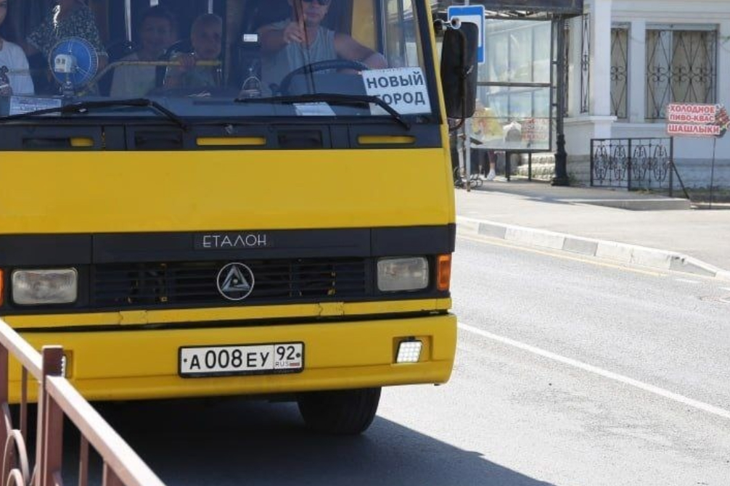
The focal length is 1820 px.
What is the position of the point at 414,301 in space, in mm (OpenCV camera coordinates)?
(219, 257, 8009)

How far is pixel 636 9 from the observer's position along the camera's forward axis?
33.0m

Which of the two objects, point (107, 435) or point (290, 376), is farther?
point (290, 376)

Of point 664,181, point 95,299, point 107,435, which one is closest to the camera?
point 107,435

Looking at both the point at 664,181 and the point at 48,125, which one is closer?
the point at 48,125

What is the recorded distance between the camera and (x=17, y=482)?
4958 millimetres

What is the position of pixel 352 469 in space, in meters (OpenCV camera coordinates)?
(-0.06, 1.03, 8.27)

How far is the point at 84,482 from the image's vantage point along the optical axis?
3.90 metres

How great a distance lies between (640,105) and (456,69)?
82.6ft

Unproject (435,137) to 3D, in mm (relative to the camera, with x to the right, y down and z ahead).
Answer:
(313, -472, 8109)

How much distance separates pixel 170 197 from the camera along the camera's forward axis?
7643 millimetres

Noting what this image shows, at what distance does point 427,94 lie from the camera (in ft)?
27.0

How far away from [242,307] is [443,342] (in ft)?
3.11

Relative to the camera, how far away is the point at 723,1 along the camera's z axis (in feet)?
110

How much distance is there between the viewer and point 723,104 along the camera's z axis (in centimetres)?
3372

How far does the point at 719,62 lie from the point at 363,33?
1045 inches

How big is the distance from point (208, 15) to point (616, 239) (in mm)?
13971

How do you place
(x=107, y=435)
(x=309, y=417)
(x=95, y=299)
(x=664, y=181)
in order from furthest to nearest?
(x=664, y=181), (x=309, y=417), (x=95, y=299), (x=107, y=435)

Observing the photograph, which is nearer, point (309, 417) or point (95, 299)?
point (95, 299)

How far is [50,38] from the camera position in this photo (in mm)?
7787

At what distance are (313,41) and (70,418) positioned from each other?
4.32m

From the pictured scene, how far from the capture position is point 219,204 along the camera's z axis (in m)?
7.68

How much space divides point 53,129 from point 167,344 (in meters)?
1.02
